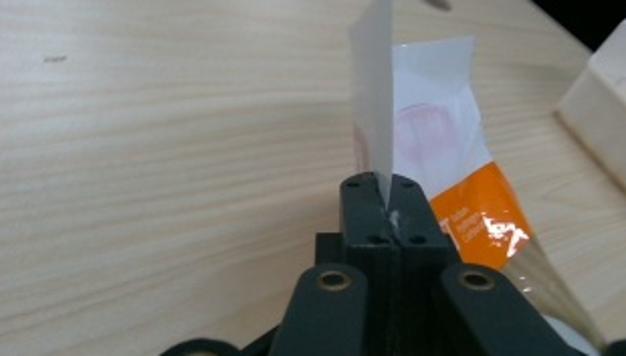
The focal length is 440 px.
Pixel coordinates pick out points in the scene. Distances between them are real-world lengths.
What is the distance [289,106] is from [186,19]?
0.084 metres

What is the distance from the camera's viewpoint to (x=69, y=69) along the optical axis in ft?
0.671

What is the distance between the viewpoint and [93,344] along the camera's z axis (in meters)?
0.135

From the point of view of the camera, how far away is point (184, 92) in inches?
8.76

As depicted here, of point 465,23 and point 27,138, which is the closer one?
point 27,138

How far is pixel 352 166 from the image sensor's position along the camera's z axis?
231 millimetres

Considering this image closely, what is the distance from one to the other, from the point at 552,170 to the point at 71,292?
303 mm

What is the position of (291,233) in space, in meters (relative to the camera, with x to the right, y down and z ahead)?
(-0.009, 0.024, 0.189)

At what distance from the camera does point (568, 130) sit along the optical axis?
1.197 feet

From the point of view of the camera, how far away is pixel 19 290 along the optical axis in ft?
0.453

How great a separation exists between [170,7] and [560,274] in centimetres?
27.4

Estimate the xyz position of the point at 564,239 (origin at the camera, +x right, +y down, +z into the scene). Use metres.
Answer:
(0.154, 0.038, 0.257)

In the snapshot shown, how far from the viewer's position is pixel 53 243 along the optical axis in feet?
0.495

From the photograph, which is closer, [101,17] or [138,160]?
[138,160]

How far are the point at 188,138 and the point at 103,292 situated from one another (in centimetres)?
8.0

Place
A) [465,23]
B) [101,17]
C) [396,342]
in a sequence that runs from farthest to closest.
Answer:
[465,23] > [101,17] > [396,342]

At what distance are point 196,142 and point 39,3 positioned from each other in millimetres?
112

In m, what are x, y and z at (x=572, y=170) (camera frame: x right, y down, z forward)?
(0.197, -0.005, 0.319)

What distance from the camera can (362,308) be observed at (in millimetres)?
64

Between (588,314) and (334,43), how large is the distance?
0.232 metres

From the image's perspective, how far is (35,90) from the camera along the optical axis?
19.0cm

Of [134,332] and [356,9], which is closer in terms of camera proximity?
[134,332]

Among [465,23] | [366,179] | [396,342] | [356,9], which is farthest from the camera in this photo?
[465,23]
